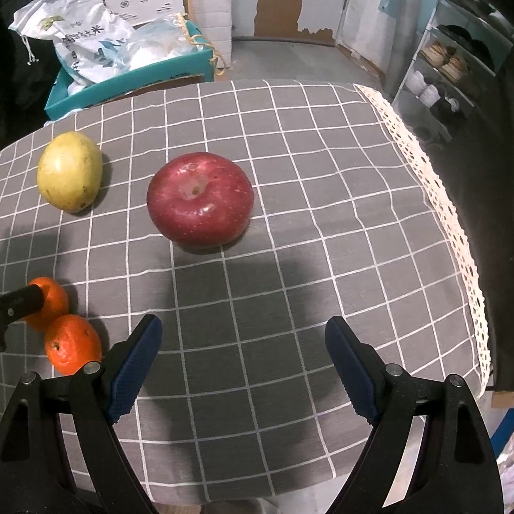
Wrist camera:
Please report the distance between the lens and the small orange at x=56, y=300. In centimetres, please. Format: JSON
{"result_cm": 14.7}
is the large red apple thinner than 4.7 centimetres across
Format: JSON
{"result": false}
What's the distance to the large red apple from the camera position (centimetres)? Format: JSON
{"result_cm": 14.3}
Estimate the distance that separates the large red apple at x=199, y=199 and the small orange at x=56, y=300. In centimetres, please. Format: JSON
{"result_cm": 13.8}
